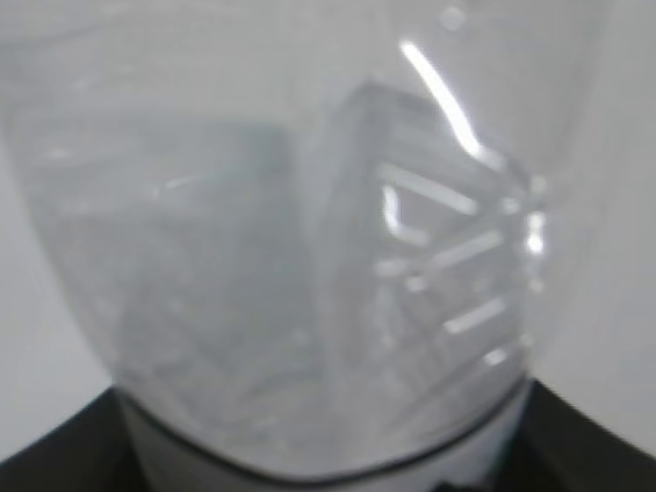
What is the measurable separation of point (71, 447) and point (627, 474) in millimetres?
69

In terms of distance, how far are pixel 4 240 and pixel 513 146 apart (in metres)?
0.27

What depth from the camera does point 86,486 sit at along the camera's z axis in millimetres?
66

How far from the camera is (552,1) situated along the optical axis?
1.109 ft

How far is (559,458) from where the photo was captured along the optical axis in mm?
72

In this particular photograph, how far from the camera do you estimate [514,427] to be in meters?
0.08

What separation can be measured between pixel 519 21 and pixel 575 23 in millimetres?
32

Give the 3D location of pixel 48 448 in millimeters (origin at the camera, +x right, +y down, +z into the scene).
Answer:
(-36, 26, 75)

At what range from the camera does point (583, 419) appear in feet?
0.27

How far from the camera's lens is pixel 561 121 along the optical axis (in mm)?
315

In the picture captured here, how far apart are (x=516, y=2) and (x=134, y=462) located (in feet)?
1.13

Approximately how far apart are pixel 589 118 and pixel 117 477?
31.3 cm

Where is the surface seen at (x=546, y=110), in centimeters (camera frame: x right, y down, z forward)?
(12.2, -7.6, 31.7)

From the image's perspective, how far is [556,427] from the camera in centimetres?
8.0

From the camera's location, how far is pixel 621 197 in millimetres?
287

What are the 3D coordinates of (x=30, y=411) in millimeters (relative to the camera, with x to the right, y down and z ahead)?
(-155, 86, 303)

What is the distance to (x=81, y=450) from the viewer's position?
7.4 centimetres
